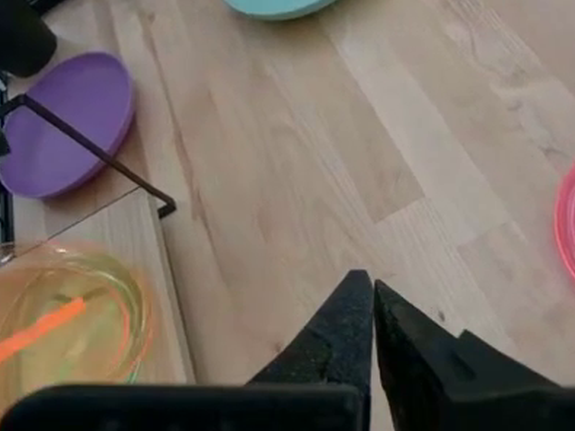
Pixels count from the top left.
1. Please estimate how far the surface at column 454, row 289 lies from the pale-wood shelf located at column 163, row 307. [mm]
227
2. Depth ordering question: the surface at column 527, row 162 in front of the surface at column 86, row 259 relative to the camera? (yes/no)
yes
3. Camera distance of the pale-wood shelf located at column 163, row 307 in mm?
384
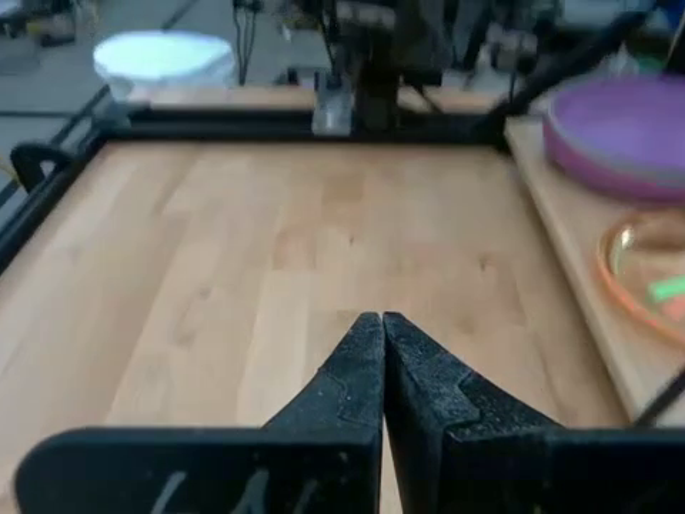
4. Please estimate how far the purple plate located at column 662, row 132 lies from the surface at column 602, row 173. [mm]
122
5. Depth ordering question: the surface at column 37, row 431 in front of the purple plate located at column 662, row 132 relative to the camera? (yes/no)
yes
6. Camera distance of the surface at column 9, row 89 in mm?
2762
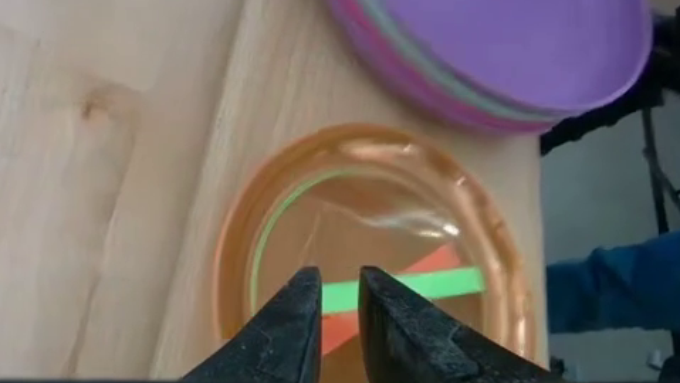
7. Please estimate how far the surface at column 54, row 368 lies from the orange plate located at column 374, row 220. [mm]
152
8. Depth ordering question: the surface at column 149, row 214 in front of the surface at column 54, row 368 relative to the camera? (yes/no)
no
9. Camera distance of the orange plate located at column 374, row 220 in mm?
218
